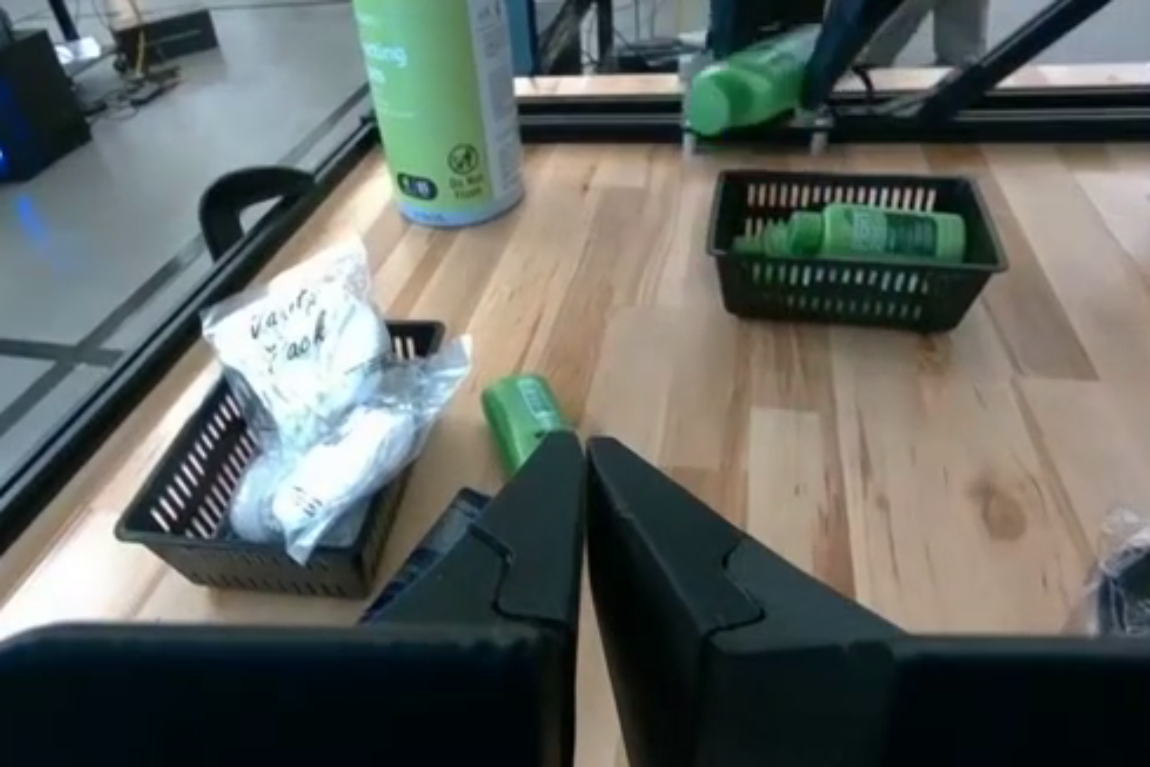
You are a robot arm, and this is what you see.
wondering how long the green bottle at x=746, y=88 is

I'd guess 5.4 centimetres.

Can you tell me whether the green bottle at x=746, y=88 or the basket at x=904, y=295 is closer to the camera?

That's the green bottle.

